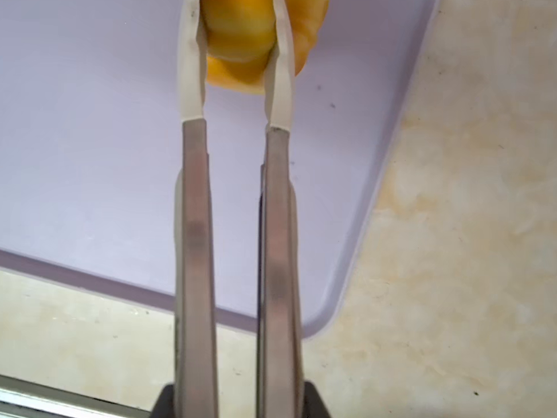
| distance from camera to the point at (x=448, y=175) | 298 mm |
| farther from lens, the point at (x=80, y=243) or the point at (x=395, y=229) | the point at (x=395, y=229) |
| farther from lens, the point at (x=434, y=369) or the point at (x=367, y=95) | the point at (x=434, y=369) |
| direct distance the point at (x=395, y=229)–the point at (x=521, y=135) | 110 mm |
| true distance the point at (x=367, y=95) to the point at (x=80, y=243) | 220 mm |
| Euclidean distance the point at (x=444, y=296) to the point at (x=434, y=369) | 56 mm |
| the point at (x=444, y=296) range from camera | 316 mm |
